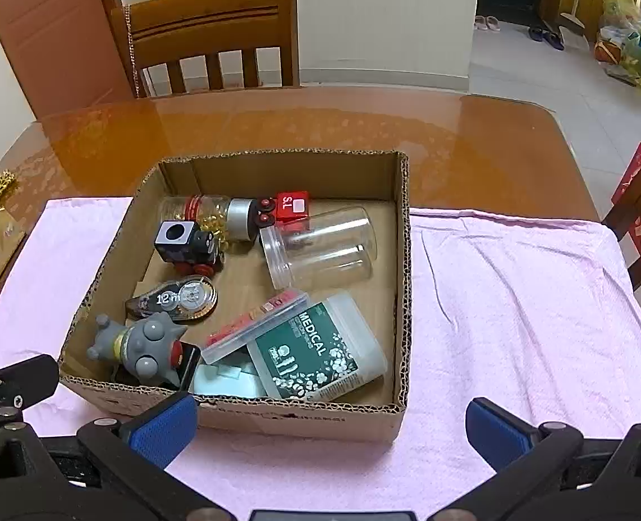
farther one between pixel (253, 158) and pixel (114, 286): Pixel (253, 158)
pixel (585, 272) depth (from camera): 0.361 metres
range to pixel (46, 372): 0.144 metres
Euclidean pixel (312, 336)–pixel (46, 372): 0.176 metres
